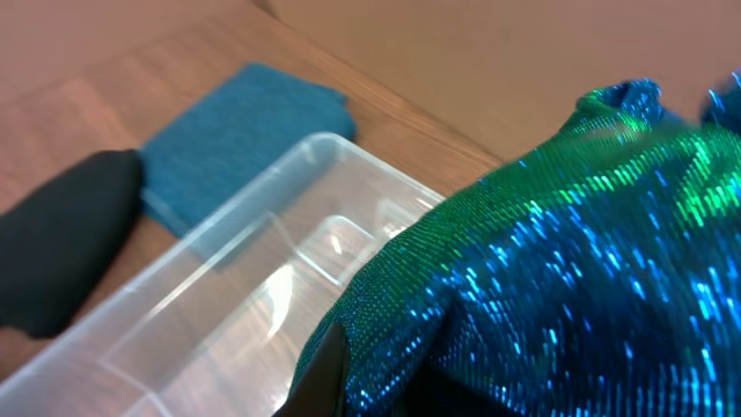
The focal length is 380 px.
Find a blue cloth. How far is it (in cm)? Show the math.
Location: (229, 137)
Opposite edges: (142, 193), (324, 87)
Apparent size = √((324 − 142)² + (193 − 87)²) = 211 px
True size ≈ 28.4 cm
Distance = focal length × true size / apparent size = 380 × 28.4 / 211 = 51.1 cm
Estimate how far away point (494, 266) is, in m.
0.071
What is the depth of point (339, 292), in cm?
43.3
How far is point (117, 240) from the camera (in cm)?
46.1
